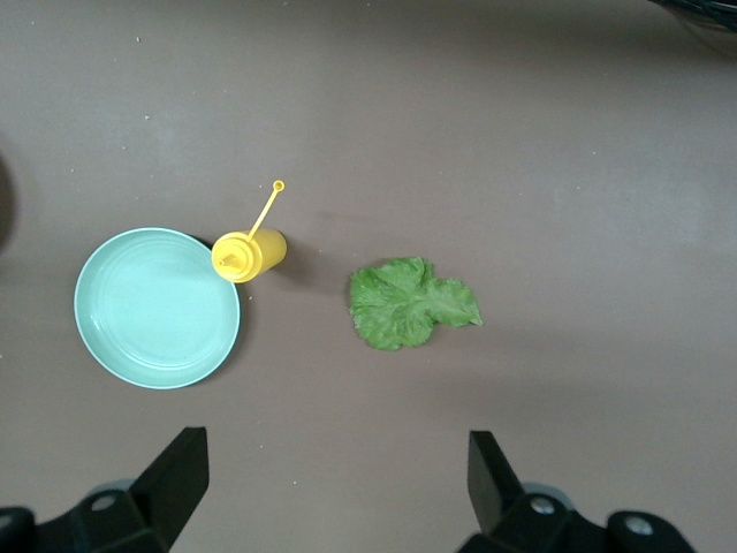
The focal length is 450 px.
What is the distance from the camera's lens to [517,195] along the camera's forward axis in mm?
549

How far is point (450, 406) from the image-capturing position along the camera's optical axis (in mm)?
584

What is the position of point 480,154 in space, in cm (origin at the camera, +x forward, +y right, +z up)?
(54.1, 13.3, 15.0)

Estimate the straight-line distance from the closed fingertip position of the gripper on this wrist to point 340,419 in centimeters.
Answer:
44.0

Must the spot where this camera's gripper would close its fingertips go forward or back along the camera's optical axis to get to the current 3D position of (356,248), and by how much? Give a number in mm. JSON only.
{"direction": "forward", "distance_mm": 391}

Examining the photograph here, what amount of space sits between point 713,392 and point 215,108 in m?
0.733

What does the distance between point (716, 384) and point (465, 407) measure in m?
0.335

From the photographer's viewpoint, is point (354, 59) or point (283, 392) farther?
point (283, 392)

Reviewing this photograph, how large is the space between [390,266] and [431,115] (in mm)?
188

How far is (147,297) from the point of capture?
551 mm

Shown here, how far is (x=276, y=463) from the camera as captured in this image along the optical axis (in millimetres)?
592

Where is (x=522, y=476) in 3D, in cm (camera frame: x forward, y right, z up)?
(59.9, 20.4, -26.8)

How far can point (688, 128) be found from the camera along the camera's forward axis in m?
0.541

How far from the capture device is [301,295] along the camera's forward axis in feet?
1.842

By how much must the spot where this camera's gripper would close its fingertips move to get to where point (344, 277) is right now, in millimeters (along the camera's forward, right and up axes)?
(395, -22, 61)

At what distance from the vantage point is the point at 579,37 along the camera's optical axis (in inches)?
20.66

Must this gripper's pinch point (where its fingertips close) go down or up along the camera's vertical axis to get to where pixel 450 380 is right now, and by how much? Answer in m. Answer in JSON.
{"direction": "down", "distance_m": 0.073}

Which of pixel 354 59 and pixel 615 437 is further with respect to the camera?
pixel 615 437

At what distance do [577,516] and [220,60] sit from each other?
569mm

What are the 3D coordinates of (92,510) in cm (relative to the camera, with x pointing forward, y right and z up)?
(10.2, -6.4, -5.4)

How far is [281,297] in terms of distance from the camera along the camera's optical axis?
22.10 inches

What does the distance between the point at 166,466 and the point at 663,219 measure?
2.031 ft

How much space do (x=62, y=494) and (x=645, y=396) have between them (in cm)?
78.9

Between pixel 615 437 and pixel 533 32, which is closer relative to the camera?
pixel 533 32

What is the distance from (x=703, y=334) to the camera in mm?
576
